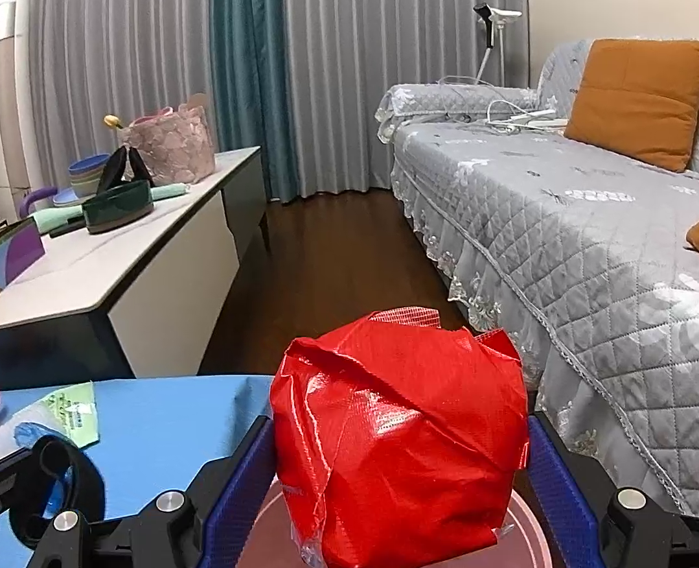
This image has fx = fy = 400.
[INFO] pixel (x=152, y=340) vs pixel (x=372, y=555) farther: pixel (x=152, y=340)
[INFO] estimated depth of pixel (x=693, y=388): 216 mm
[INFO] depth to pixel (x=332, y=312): 1111 mm
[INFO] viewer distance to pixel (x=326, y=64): 1897 mm
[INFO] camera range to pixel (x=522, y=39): 1790 mm
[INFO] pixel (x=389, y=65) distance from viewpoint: 1914 mm
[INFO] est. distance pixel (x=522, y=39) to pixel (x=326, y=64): 1099 mm
